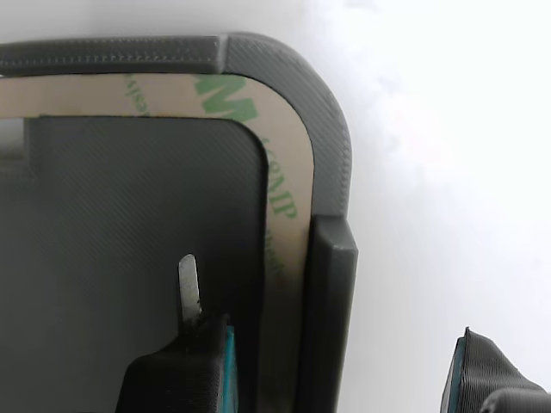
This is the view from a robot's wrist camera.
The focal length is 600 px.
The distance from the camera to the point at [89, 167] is 14 centimeters.
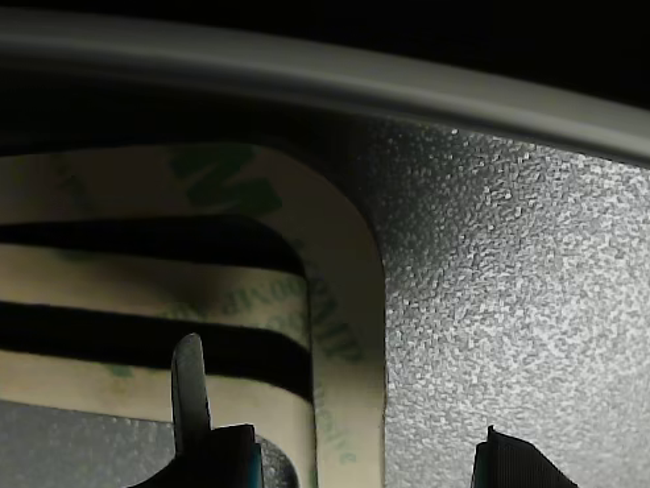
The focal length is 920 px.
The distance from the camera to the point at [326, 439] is 14 centimeters.
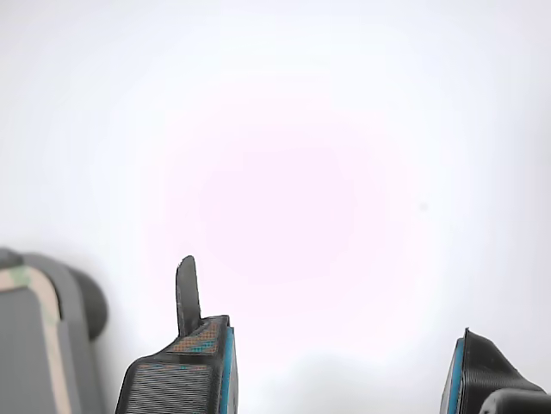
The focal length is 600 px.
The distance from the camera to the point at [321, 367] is 33 centimeters.
